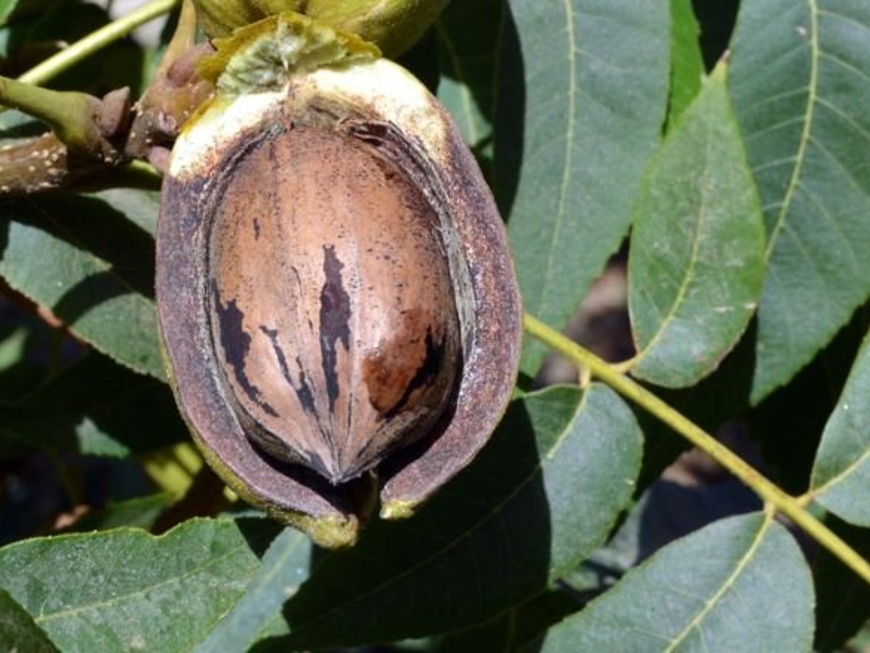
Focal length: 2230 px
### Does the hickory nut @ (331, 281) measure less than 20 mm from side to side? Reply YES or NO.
NO

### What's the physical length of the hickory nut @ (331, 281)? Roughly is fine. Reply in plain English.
Measured along its longest side, the hickory nut @ (331, 281) is about 58 mm.

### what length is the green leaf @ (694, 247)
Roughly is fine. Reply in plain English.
In real life, the green leaf @ (694, 247) is about 39 mm long.

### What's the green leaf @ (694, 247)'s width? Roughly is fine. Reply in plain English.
A gripper closing on the green leaf @ (694, 247) needs an opening of about 16 mm.

